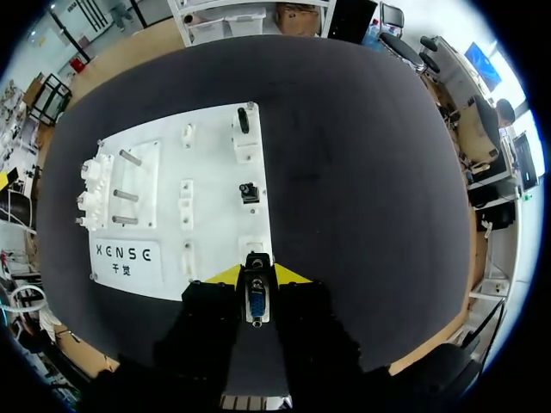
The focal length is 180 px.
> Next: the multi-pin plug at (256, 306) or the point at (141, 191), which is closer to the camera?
the multi-pin plug at (256, 306)
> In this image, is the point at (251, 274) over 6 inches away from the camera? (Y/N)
N
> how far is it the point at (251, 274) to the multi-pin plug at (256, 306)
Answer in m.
~0.021 metres
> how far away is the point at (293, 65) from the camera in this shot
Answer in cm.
~25.0 centimetres
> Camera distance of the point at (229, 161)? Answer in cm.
~21.0 centimetres
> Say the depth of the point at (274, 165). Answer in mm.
~218 millimetres
